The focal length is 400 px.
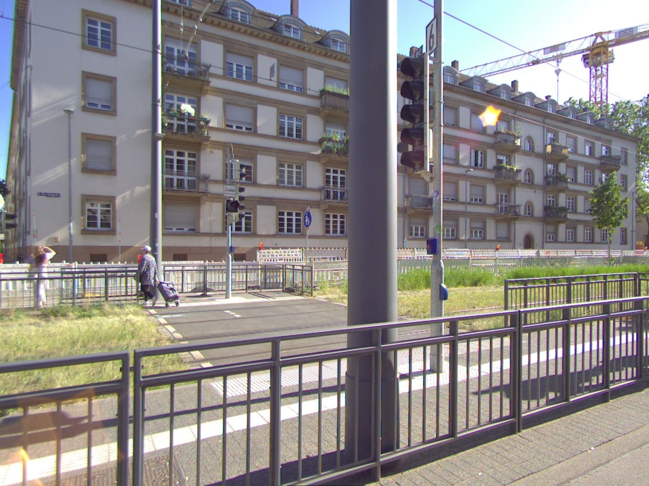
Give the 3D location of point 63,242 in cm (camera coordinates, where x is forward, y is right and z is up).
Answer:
(2068, -1355, 0)

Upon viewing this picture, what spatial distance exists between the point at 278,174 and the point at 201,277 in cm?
1369

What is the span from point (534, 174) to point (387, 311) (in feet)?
126

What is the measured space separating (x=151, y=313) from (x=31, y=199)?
15.9 m

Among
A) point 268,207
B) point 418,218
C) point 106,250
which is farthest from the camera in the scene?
point 418,218

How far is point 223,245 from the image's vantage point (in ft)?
81.5

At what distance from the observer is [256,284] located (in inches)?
633

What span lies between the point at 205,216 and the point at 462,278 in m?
15.3

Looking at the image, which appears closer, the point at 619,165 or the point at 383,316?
the point at 383,316

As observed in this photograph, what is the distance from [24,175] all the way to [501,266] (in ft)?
90.1

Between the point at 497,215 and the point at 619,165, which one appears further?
the point at 619,165

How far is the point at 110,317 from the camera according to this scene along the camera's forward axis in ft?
26.8

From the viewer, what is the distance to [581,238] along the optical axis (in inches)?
1790

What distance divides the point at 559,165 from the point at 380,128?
48384mm

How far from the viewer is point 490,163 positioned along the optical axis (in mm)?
37673

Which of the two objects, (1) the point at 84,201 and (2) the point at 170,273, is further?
(1) the point at 84,201

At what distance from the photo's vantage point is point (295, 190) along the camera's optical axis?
27.4m

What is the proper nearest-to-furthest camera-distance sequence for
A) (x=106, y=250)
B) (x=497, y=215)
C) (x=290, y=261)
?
(x=290, y=261)
(x=106, y=250)
(x=497, y=215)

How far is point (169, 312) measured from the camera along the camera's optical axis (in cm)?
905

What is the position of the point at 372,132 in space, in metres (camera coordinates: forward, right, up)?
(2.66, 0.32, 0.71)

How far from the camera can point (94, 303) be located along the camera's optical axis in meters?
9.72

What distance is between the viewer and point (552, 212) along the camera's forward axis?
43139mm

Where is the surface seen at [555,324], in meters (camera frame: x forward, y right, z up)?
(7.74, 4.47, -1.52)
